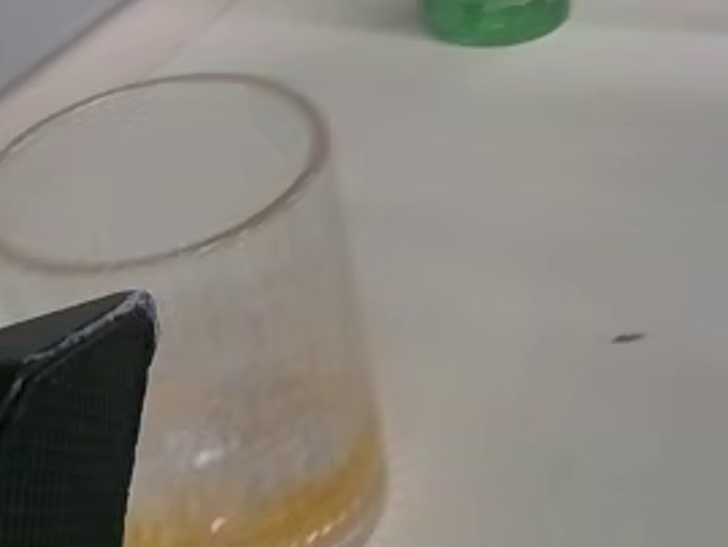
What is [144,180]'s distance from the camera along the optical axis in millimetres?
228

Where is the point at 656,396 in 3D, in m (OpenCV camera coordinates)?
(0.072, 0.030, 0.263)

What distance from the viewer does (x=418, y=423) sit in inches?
10.59

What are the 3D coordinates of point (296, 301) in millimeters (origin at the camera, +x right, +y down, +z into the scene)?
(-12, 5, 195)

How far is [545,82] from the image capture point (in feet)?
1.292

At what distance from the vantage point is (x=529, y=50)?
0.417 m

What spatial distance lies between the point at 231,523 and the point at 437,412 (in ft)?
0.236

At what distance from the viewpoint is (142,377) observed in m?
0.099

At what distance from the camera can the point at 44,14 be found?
448 millimetres

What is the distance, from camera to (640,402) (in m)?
0.262

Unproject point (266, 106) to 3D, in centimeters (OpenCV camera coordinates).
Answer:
(-2.0, -3.4, 22.1)

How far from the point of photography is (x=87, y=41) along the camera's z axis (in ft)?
1.568

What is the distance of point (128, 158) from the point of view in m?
0.225

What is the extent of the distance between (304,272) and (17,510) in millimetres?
123
